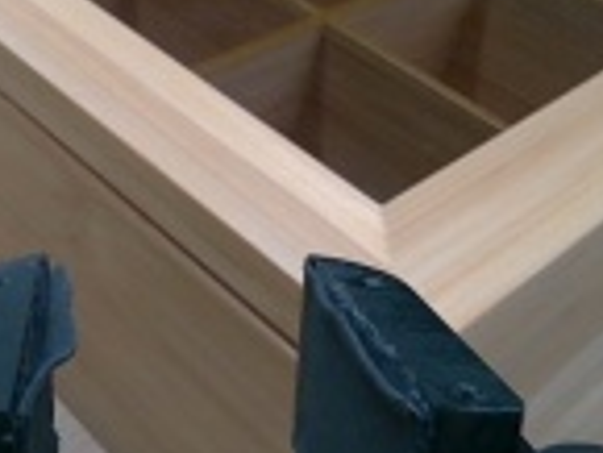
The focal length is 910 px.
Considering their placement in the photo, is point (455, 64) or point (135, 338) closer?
point (135, 338)

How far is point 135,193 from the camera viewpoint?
0.508 ft

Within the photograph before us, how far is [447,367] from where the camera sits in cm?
8.2

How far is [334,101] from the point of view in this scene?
22.3cm

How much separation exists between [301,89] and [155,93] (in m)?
0.06

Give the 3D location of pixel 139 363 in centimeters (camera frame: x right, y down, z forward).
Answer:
(-3.2, 2.7, 17.6)

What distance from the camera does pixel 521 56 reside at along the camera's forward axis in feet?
0.88

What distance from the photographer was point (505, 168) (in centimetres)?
17.1

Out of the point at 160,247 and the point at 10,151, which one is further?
the point at 10,151

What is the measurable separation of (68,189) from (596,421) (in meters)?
0.15

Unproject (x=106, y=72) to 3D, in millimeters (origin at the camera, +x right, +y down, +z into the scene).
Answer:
(-36, -29, 166)

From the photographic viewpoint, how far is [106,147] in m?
0.16

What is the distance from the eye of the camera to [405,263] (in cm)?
14.3

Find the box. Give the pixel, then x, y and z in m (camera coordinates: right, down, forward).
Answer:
[135,122], at (-0.029, -0.018, 0.157)

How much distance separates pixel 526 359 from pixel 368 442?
0.448ft

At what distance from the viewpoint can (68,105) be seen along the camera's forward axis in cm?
15.9

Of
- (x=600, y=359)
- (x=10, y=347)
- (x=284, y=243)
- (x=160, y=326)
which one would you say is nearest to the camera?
(x=10, y=347)

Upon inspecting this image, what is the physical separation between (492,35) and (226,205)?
14.7 centimetres
